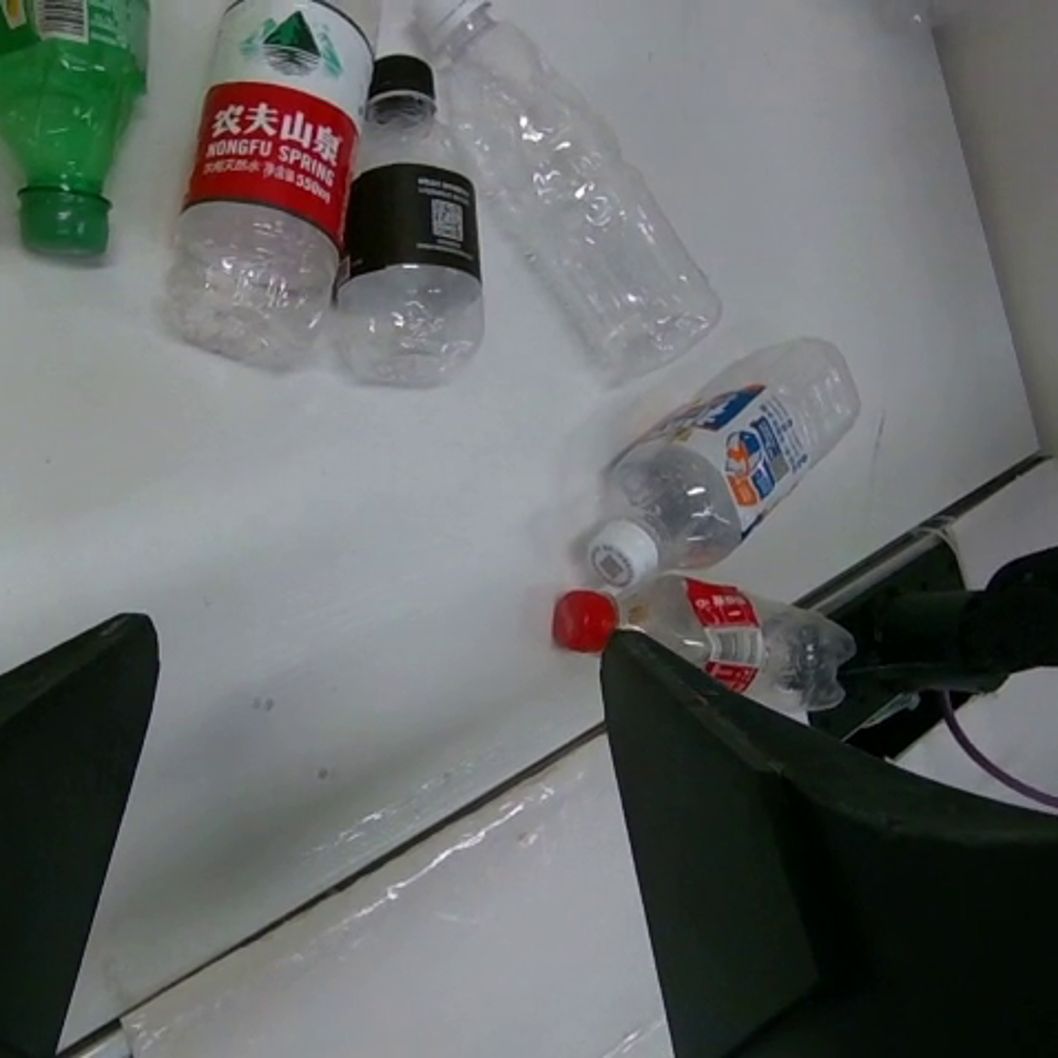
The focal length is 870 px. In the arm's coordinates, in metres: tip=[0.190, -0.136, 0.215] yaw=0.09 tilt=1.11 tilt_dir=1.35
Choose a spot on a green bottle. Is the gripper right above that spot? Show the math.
Green bottle: pixel (58, 65)
Spot straight below the gripper: (108, 648)
Error right in the image ≈ -0.038 m
Error up in the image ≈ 0.192 m
Image right, in the arm's axes = (cos(yaw), sin(yaw)) = (cos(0.09), sin(0.09)) = (0.996, 0.090)
Image up, in the arm's axes = (-sin(yaw), cos(yaw)) = (-0.090, 0.996)
Move = error right · image right + error up · image up = -0.038 · (0.996, 0.090) + 0.192 · (-0.090, 0.996) = (-0.055, 0.188) m
New position = tip + move = (0.190, -0.136) + (-0.055, 0.188) = (0.135, 0.052) m
Distance to move = √((-0.055)² + 0.188²) = 0.196 m
Lined up (within 0.02 m)? 0.196 ≥ 0.02, so no
